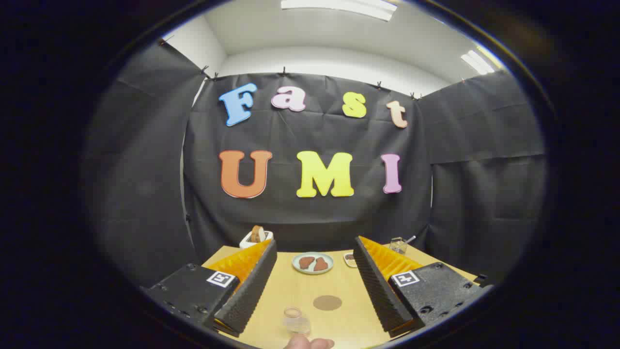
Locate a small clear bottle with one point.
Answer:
(295,320)

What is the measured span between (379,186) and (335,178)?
0.976ft

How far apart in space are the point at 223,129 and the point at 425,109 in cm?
158.6

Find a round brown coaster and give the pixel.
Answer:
[327,303]

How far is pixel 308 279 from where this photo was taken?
52.9cm

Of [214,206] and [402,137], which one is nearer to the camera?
[214,206]

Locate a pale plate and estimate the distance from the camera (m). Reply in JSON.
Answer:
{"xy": [313, 262], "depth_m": 0.658}

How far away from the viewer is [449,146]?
2.817 feet

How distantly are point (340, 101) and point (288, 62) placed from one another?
60.7cm

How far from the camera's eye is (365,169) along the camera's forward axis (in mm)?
948

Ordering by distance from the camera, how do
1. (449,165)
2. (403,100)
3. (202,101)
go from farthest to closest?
(403,100) > (449,165) > (202,101)

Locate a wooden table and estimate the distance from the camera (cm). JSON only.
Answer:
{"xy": [290, 291], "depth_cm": 44.4}

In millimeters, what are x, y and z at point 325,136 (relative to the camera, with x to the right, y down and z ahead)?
(58, -298, 915)

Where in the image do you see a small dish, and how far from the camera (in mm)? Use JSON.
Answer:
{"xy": [348, 259], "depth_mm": 697}

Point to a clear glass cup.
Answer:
[398, 245]

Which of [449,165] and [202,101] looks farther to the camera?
[449,165]

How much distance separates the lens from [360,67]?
100.9 centimetres

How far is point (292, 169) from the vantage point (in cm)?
87.5

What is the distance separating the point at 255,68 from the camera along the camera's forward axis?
87.5 cm

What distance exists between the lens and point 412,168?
3.318ft

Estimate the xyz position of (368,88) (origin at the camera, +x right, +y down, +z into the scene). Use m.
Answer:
(0.406, -0.818, 0.986)

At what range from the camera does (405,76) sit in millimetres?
1086

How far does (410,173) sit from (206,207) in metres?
1.372
